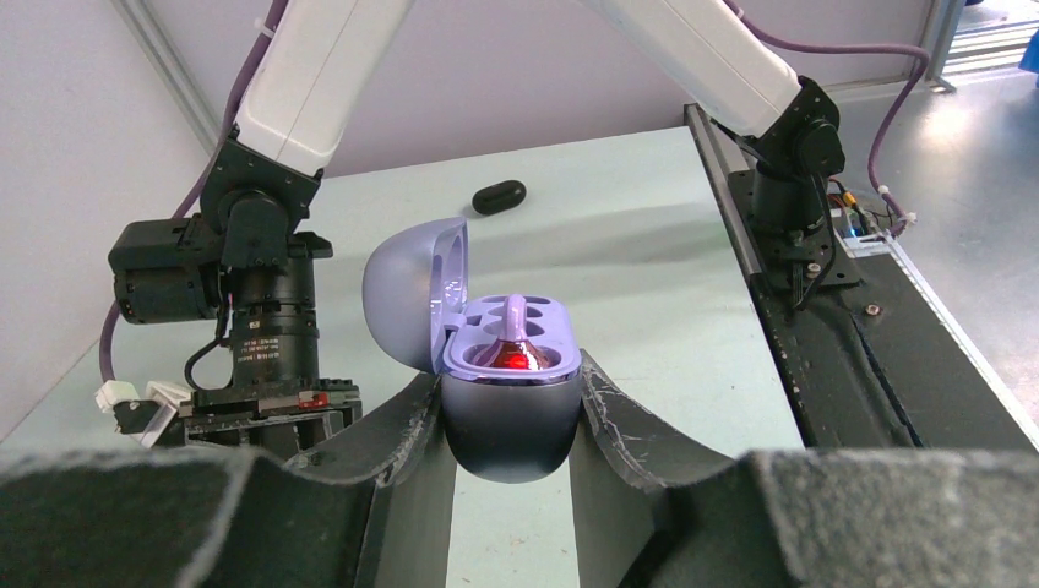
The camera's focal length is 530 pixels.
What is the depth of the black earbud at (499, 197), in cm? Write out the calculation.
Real size ≈ 6.5 cm
Edges: (473, 207), (524, 188)
Size in pixels = √((524 - 473)² + (207 - 188)²) = 54 px
Depth = focal length × real size / size in pixels = 530 × 6.5 / 54 = 63.8 cm
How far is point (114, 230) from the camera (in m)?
0.660
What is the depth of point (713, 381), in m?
0.397
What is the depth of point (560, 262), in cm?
54.2
